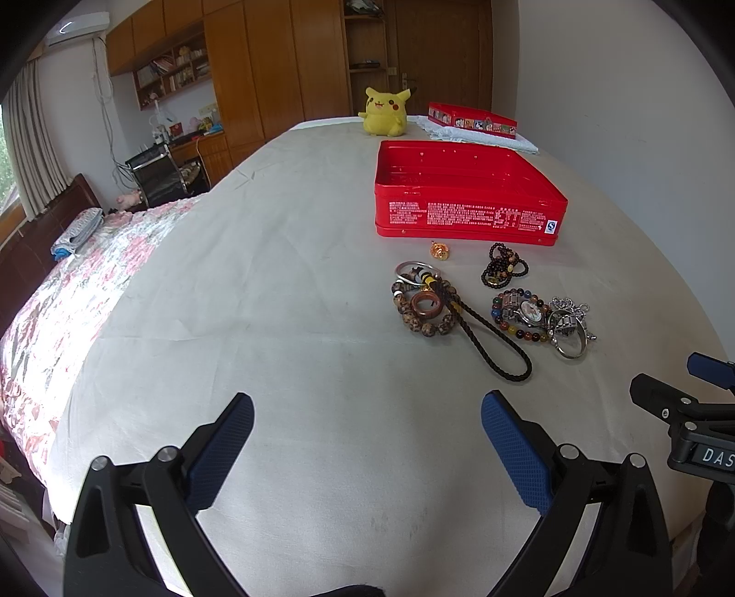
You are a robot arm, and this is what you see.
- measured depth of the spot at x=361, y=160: 54 centimeters
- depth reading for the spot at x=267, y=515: 14 centimeters
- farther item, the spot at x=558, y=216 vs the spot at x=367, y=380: the spot at x=558, y=216
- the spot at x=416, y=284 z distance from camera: 26 centimeters
